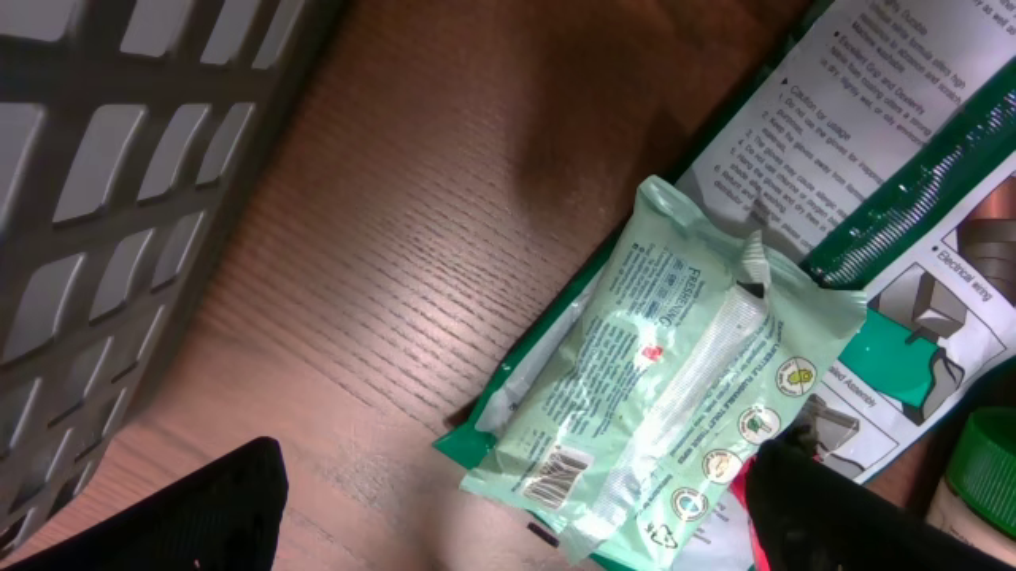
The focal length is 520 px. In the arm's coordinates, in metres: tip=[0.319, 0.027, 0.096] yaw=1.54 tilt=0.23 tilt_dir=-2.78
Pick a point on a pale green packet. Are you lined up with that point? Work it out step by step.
Pale green packet: pixel (689, 362)
Spot straight below the gripper: (534, 305)
Error right in the image ≈ 0.051 m
Error up in the image ≈ -0.007 m
Image right, in the arm's axes = (cos(yaw), sin(yaw)) = (cos(1.54), sin(1.54)) = (0.031, 1.000)
Image up, in the arm's axes = (-sin(yaw), cos(yaw)) = (-1.000, 0.031)
Move = error right * image right + error up * image up = 0.051 * (0.031, 1.000) + (-0.007) * (-1.000, 0.031) = (0.009, 0.051) m
New position = tip + move = (0.319, 0.027) + (0.009, 0.051) = (0.328, 0.078) m
Distance to move = sqrt(0.009^2 + 0.051^2) = 0.052 m
Lined up (within 0.02 m)? 0.052 >= 0.02, so no
